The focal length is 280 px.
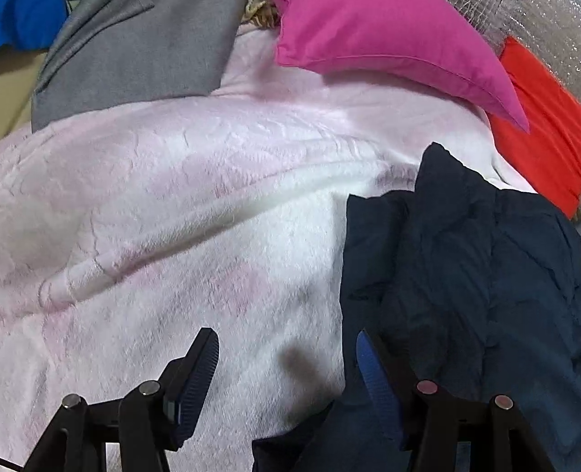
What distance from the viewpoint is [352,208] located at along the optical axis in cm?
20.0

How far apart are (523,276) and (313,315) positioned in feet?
0.516

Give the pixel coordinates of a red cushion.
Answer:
[544, 118]

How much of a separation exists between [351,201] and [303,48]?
146mm

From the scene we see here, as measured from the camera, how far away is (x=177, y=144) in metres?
0.234

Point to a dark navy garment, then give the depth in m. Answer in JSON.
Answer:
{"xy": [467, 295], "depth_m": 0.136}

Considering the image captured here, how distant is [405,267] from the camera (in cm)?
14.8

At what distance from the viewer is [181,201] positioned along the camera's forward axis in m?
0.197

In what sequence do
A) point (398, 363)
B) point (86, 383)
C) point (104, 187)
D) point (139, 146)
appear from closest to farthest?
point (398, 363), point (86, 383), point (104, 187), point (139, 146)

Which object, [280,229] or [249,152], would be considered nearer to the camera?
[280,229]

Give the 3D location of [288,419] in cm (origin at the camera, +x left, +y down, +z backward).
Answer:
(0.1, 10.5, -13.5)

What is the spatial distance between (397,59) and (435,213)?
174 millimetres

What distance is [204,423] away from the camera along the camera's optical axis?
0.124 meters

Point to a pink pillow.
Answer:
[376, 27]

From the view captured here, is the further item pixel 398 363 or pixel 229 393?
pixel 229 393

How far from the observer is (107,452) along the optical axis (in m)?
0.097

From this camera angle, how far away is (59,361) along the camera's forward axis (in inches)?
4.60

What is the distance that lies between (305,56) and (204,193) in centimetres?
15.0

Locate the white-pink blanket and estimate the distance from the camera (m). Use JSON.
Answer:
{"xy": [149, 222], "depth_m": 0.181}

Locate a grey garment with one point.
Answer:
(149,36)

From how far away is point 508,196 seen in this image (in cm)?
20.1

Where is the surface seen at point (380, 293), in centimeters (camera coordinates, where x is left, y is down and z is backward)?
(-5.1, 3.2, -15.0)
